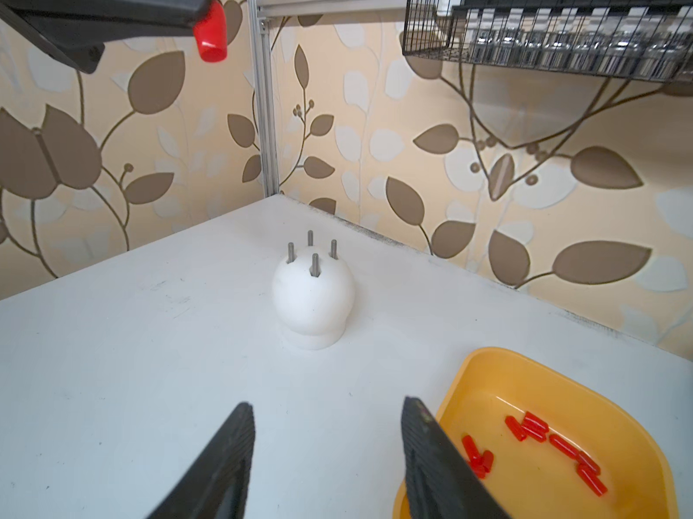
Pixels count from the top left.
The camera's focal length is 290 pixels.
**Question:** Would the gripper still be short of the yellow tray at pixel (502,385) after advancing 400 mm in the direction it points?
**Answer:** nope

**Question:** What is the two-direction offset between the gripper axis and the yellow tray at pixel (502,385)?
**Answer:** Move 209 mm to the right and 201 mm down.

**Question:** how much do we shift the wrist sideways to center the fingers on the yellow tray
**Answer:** Best guess: 209 mm to the right.

